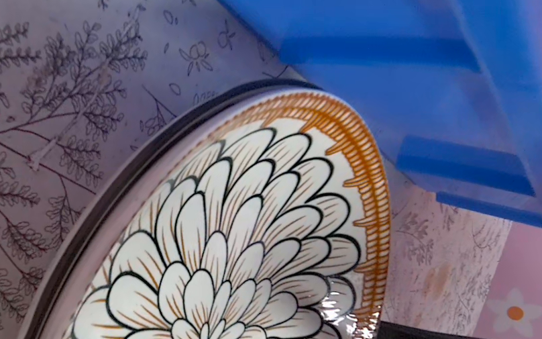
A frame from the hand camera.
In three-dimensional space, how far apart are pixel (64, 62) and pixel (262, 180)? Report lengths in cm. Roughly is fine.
Roughly 9 centimetres.

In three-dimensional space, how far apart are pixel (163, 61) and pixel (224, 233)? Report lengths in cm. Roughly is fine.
Roughly 7 centimetres.

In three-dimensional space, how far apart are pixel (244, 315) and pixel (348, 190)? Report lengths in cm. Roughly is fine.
Roughly 7 centimetres.

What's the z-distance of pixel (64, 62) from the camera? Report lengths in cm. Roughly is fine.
The depth is 13 centimetres.

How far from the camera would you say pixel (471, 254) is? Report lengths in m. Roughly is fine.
Around 0.60 metres.

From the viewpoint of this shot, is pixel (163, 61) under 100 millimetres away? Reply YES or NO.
NO.

